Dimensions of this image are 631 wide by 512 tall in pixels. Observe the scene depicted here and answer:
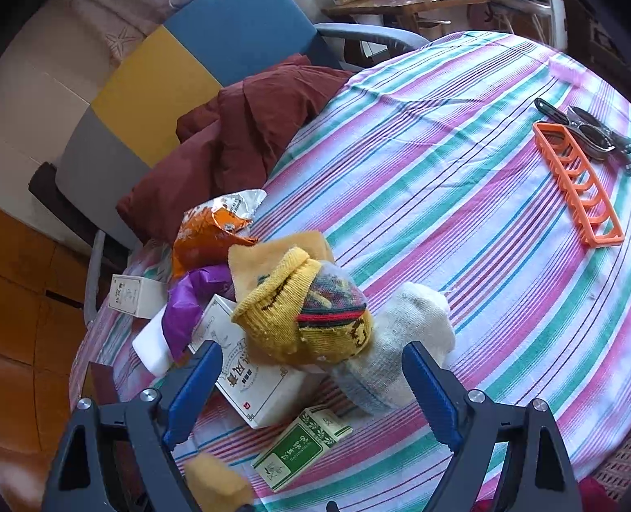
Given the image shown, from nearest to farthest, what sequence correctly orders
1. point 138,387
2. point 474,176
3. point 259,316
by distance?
point 259,316
point 474,176
point 138,387

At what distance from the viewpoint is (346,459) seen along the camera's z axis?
0.16 meters

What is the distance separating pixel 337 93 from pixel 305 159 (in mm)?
160

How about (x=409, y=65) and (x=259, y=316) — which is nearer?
(x=259, y=316)

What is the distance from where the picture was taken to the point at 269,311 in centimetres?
14.5

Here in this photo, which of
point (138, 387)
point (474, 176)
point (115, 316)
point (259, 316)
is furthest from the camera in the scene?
point (115, 316)

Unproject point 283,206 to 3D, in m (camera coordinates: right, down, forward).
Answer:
(-0.038, -0.059, 0.298)

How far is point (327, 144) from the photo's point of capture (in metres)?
0.31

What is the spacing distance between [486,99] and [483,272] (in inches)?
10.03

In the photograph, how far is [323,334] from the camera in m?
0.14

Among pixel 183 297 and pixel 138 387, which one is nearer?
pixel 183 297

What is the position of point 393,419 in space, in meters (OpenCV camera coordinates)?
(0.061, 0.127, 0.158)

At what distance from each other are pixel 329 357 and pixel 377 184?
18.4cm

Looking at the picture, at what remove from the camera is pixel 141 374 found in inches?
12.16

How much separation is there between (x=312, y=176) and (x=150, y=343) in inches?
11.01

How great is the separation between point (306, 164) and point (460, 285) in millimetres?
234

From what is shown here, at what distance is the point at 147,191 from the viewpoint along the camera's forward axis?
0.33m

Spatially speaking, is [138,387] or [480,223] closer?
[480,223]

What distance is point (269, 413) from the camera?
0.15 m

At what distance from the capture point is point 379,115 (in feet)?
0.96

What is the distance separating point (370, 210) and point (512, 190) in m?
0.15

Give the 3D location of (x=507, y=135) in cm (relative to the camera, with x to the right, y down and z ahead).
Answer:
(22.1, -14.4, 20.1)

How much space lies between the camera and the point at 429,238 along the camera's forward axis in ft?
0.68
